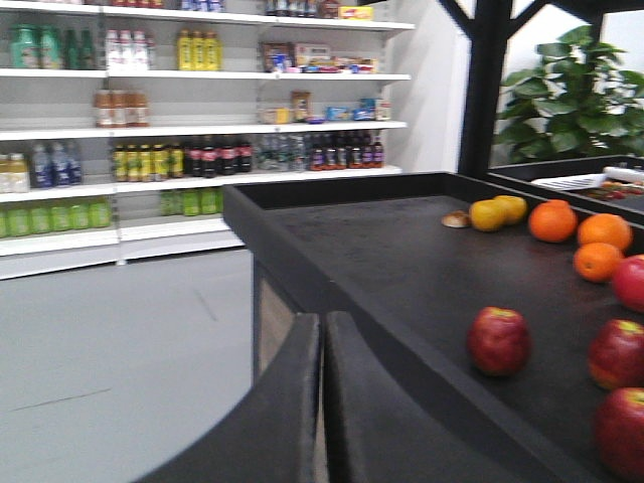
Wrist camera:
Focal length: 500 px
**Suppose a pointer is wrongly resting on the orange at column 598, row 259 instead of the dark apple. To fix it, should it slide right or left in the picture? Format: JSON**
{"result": "left"}

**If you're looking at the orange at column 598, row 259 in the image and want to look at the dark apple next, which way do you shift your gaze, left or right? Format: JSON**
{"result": "left"}

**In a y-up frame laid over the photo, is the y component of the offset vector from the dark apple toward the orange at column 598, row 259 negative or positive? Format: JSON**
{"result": "positive"}

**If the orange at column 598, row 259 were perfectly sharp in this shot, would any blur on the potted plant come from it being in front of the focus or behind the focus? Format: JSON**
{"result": "behind the focus"}

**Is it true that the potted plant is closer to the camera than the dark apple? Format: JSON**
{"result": "no"}

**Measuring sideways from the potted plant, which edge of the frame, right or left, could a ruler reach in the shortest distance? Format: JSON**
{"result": "right"}

